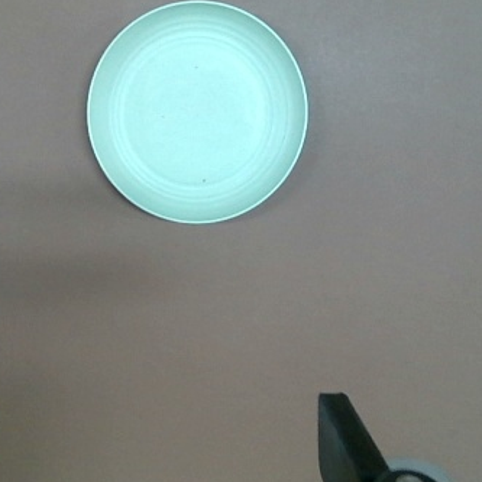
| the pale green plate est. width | 8.9 inches |
